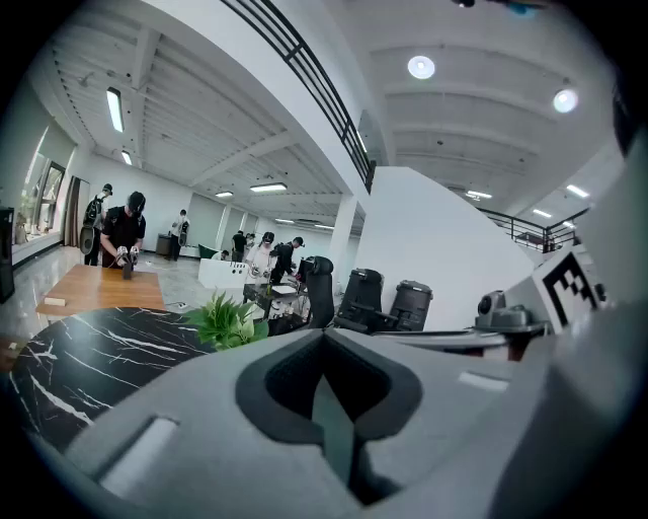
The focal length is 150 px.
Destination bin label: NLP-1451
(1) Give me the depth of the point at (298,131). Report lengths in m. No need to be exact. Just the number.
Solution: 1.4
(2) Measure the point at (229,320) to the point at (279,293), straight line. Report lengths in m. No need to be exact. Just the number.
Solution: 1.6
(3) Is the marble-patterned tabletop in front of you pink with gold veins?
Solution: No, black with white veins.
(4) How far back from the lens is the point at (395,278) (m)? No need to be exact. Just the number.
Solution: 3.2
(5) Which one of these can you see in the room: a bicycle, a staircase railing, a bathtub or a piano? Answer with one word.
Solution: Railing
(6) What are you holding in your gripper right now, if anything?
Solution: I don't appear to be holding anything in my gripper.
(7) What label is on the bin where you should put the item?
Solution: NLP-1451
